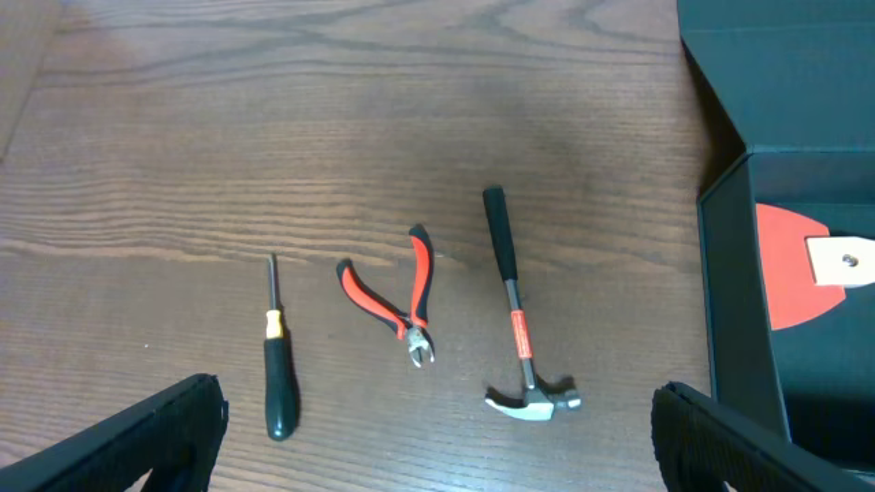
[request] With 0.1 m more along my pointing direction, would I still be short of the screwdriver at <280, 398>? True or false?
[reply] true
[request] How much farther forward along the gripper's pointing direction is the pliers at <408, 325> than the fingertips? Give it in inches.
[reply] 8.5 in
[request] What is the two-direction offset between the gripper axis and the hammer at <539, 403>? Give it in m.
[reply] right by 0.070 m, down by 0.164 m
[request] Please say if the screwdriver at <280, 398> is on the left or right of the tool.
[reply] left
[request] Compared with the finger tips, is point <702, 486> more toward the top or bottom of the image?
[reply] bottom
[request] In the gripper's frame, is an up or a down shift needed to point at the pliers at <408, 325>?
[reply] down
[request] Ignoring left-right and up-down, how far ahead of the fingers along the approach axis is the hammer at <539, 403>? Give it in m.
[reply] 0.160 m
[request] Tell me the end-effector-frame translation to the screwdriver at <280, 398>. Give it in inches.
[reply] left by 4.8 in, down by 7.2 in, forward by 7.2 in
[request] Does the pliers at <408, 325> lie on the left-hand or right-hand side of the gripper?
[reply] left
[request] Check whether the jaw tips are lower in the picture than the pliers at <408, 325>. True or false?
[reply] true
